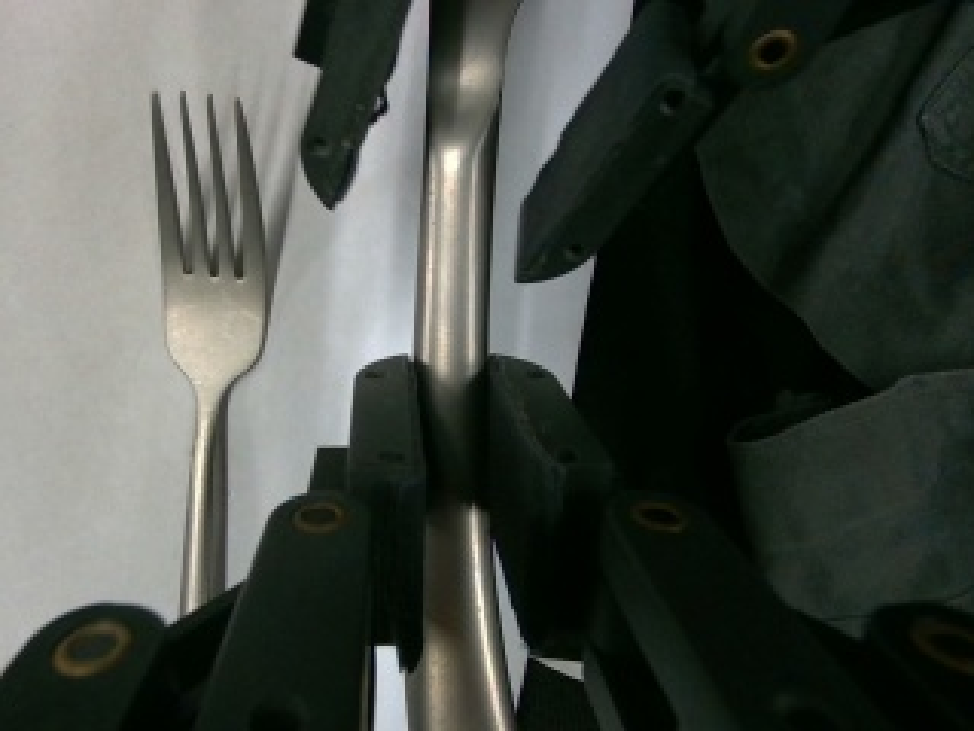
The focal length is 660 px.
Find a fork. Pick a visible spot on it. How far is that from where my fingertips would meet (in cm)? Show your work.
Where the fingertips would meet: at (452, 410), depth ≈ 11.4 cm
Fork: at (214, 275), depth ≈ 15.5 cm
Ahead = object depth − fingertip depth = 15.5 − 11.4 = 4.1 cm
Right of the fingertips ≈ -5.2 cm
Down from the fingertips ≈ -2.9 cm
Total distance = √(ahead² + right² + down²) = √(4.1² + (-5.2)² + (-2.9)²) = 7.2 cm
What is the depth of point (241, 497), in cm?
16.1
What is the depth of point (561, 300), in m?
0.16
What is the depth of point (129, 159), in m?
0.15
